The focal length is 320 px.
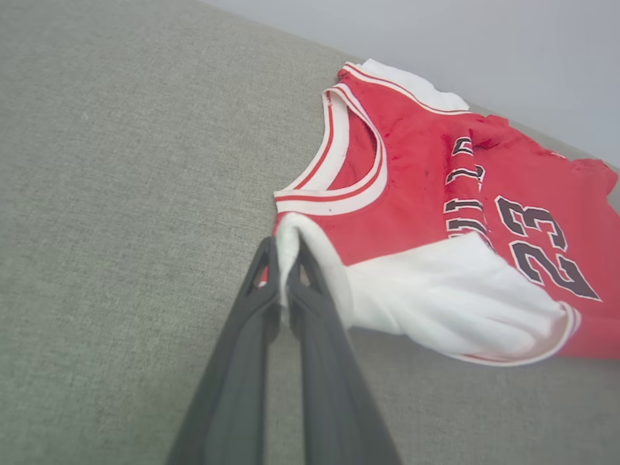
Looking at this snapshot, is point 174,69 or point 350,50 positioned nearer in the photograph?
point 174,69

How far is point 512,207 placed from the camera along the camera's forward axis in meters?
0.315

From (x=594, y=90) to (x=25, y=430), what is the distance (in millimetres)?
879

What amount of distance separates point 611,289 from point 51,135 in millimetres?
481

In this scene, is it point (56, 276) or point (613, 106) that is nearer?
point (56, 276)

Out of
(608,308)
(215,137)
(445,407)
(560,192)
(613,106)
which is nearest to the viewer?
(445,407)

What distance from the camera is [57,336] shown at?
0.150m

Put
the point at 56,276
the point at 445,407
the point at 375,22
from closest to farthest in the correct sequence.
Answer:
the point at 56,276, the point at 445,407, the point at 375,22

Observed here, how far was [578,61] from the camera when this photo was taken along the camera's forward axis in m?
0.547

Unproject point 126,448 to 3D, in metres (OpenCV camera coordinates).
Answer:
(-0.083, 0.098, 0.141)

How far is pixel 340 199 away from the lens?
0.243 meters

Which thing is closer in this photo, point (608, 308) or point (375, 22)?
point (608, 308)

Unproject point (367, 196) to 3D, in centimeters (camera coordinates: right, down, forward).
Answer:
(4.5, -2.9, 25.2)

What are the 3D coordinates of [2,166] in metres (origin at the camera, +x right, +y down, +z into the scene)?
(-0.186, -0.040, 0.180)

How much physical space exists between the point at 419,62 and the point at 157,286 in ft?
1.949

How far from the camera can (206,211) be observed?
206 millimetres

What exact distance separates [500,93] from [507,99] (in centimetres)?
2.3

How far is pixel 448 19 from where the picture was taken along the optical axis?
1.683 feet

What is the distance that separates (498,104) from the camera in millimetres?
624

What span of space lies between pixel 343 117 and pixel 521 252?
20.3 cm

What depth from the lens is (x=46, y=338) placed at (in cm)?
14.8

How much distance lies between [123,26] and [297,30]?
1.107ft

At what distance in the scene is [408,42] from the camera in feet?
1.797
